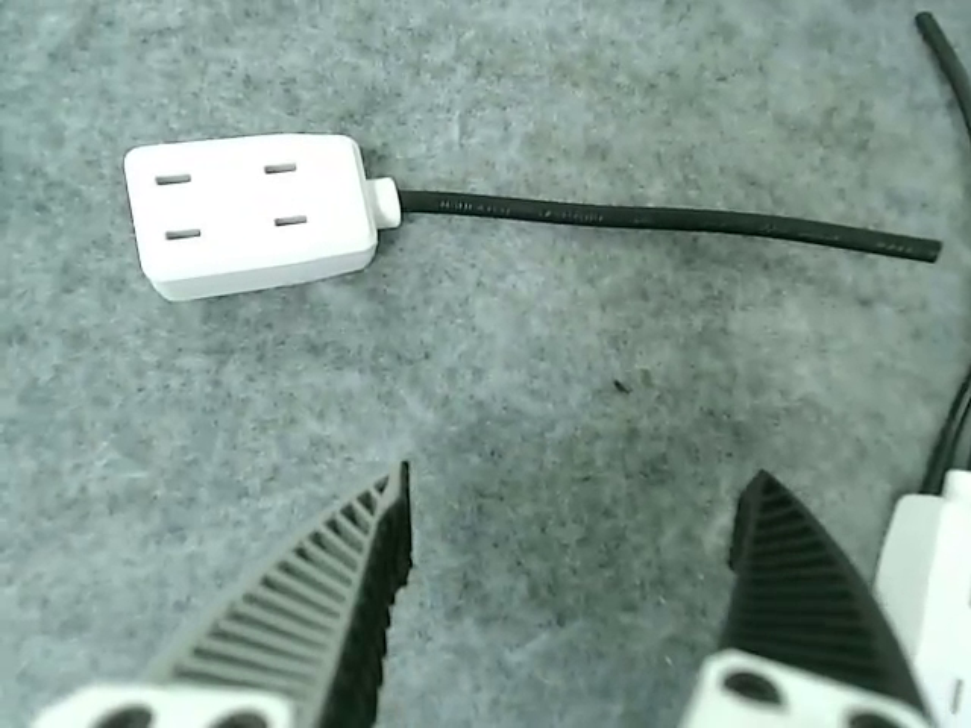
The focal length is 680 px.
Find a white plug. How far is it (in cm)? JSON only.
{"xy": [245, 213], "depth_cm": 14.3}
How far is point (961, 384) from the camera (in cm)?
17.3
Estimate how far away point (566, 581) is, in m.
0.158
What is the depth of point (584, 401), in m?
0.165
